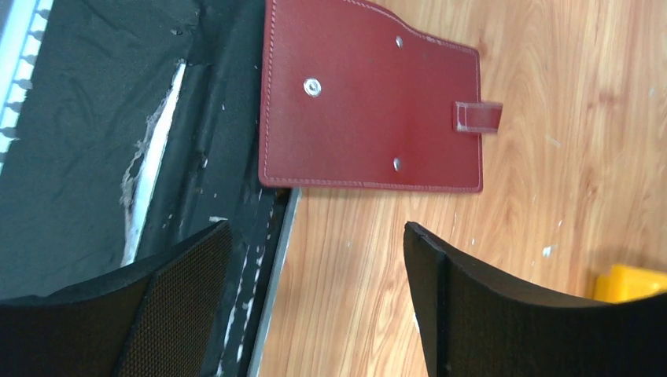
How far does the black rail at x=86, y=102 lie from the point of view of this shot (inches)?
About 5.8 in.
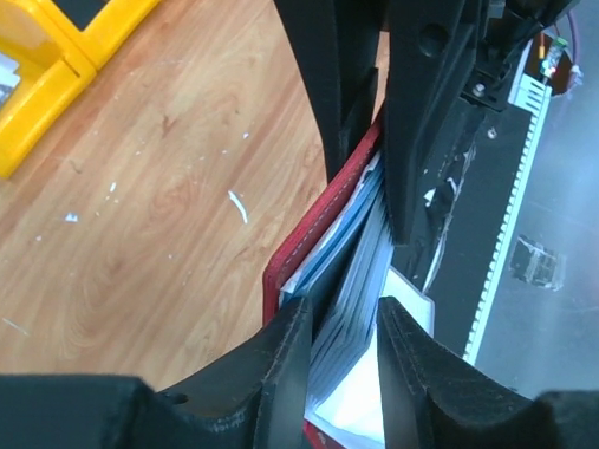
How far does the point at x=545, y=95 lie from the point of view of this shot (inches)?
About 22.2 in.
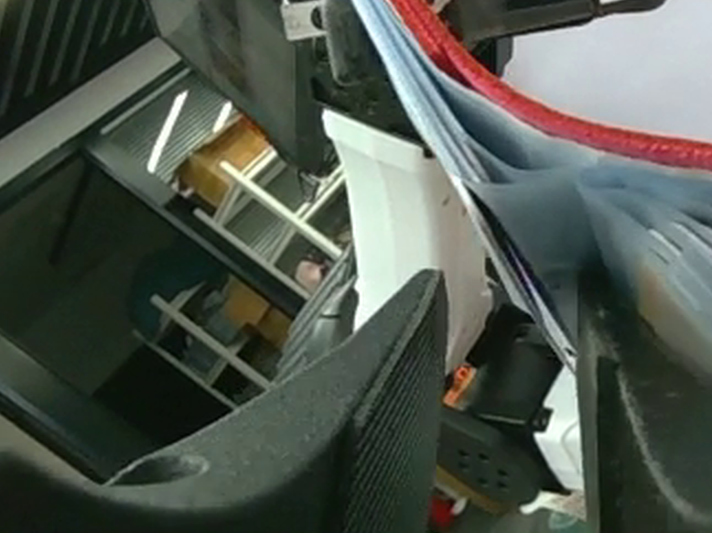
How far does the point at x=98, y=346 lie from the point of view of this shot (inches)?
About 183.3 in.
